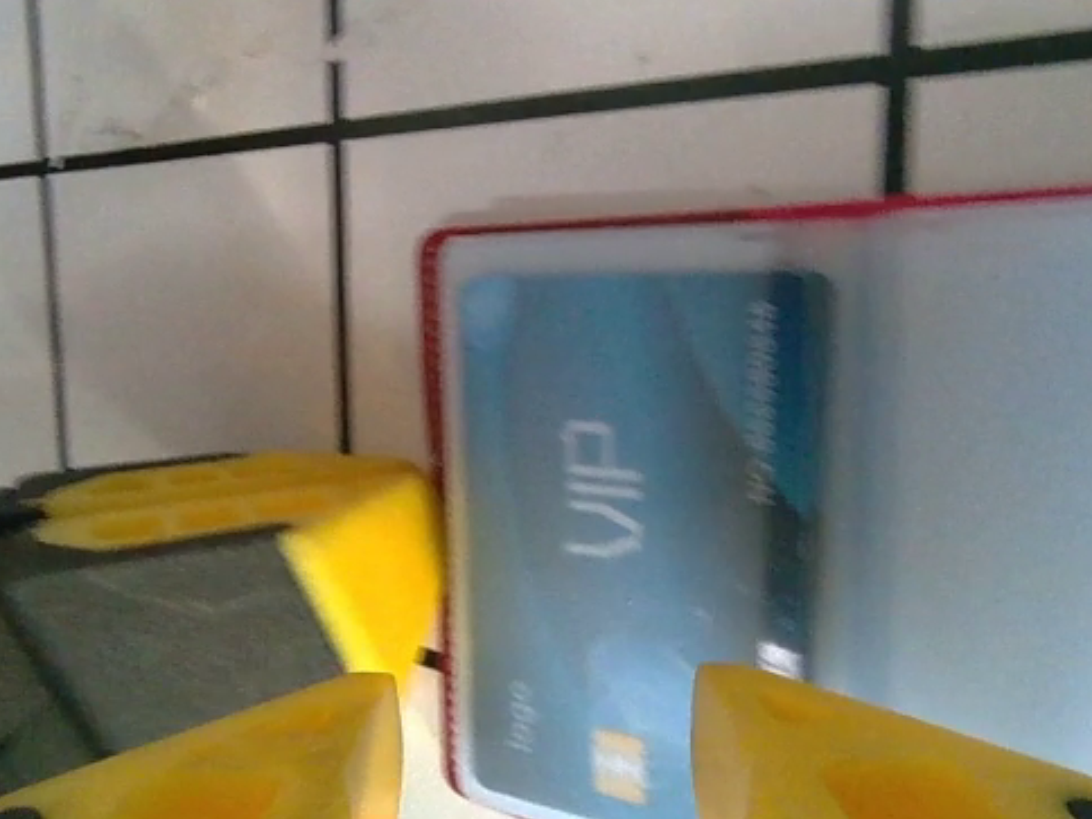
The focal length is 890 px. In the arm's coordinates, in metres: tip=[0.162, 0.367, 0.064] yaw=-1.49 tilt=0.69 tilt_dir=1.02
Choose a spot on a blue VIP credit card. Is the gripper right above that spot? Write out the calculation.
Blue VIP credit card: at (641, 409)
Spot straight below the gripper: (697, 611)
Gap right in the image ~ -0.008 m
Gap up in the image ~ 0.029 m
Image right, in the arm's axes = (cos(yaw), sin(yaw)) = (cos(-1.49), sin(-1.49)) = (0.081, -0.997)
Image up, in the arm's axes = (-sin(yaw), cos(yaw)) = (0.997, 0.081)
Move = gap right * image right + gap up * image up = -0.008 * (0.081, -0.997) + 0.029 * (0.997, 0.081) = (0.028, 0.010) m
Goal = tip + move = (0.162, 0.367) + (0.028, 0.010) = (0.190, 0.377) m
Length of the move = sqrt(0.028**2 + 0.010**2) = 0.030 m
Lined up (within 0.02 m)? 0.030 >= 0.02, so no
